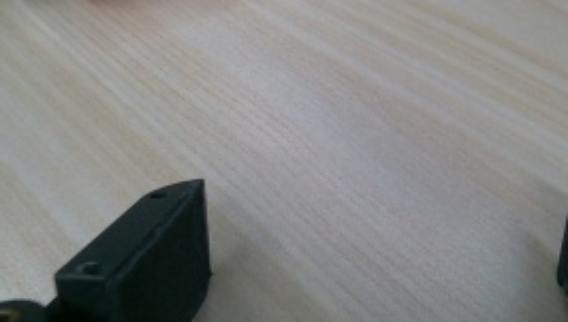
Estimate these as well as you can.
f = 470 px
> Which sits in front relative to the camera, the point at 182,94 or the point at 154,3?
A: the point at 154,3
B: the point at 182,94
B
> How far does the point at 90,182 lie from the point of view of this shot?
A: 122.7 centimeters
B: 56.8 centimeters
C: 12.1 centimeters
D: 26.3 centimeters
C
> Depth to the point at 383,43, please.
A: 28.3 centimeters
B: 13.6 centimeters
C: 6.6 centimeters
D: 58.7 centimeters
B
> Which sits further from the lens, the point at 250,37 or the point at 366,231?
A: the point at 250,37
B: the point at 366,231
A
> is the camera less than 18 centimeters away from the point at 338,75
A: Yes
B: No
A
